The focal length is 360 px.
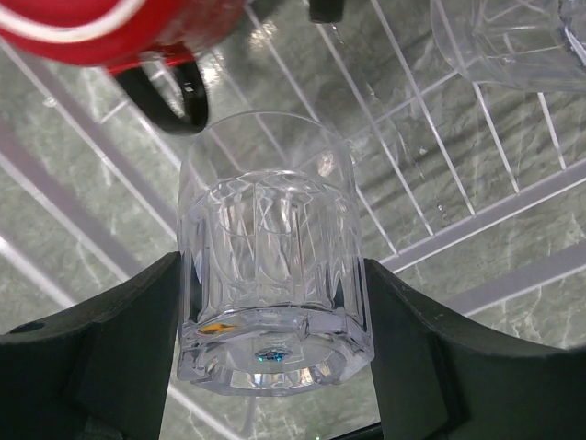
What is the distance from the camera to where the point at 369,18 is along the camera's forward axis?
8.28 inches

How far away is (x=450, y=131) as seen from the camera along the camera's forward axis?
0.787 feet

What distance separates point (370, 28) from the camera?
0.698ft

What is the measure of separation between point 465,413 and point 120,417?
0.258 ft

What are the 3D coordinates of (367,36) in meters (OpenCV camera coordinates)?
(0.045, -0.110, 0.215)

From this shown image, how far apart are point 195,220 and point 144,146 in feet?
0.511

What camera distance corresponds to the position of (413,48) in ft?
0.711

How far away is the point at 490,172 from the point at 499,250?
0.069 m

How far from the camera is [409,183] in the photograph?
0.259m

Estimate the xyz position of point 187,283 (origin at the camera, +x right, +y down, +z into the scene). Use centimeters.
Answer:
(-3.5, 2.1, 12.0)

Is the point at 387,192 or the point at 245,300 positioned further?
the point at 387,192

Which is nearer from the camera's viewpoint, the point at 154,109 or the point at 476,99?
the point at 154,109

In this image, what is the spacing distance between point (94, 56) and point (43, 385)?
0.092m

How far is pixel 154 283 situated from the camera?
109 mm

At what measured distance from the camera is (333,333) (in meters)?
0.107

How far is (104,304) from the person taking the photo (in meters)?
0.090

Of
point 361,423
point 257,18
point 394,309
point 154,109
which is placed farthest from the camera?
point 361,423

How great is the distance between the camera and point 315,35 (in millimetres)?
216

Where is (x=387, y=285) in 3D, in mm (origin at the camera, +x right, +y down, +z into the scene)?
(29, 20, 112)

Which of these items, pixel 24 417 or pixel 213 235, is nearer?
pixel 24 417

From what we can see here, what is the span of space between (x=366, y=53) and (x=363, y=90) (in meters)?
0.022

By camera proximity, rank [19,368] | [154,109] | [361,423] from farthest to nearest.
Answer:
[361,423], [154,109], [19,368]

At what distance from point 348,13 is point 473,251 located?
7.78 inches
